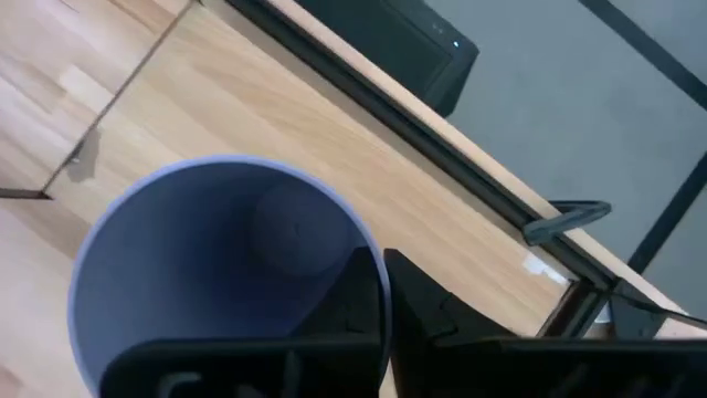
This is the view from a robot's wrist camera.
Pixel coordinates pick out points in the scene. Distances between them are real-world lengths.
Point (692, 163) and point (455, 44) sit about 1.19 m from each other.
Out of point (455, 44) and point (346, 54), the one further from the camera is point (455, 44).
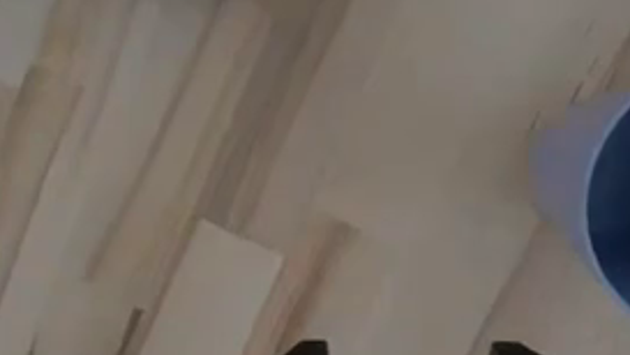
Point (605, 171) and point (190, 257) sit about 0.19 m from each other.
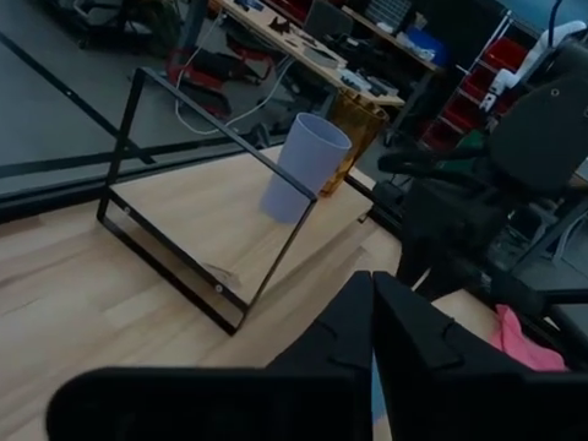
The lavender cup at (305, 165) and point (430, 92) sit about 4.04 m from each other.
